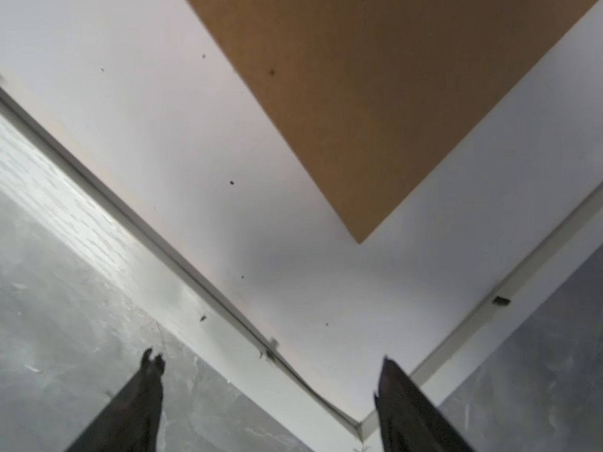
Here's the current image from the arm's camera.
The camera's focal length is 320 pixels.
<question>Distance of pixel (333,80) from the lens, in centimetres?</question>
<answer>11.8 centimetres</answer>
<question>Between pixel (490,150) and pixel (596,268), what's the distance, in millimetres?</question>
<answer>132 millimetres</answer>
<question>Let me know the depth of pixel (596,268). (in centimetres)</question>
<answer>22.3 centimetres</answer>
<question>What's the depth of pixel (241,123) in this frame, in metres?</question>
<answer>0.121 metres</answer>
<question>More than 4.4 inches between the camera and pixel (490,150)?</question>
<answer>yes</answer>
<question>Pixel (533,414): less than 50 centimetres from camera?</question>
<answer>yes</answer>
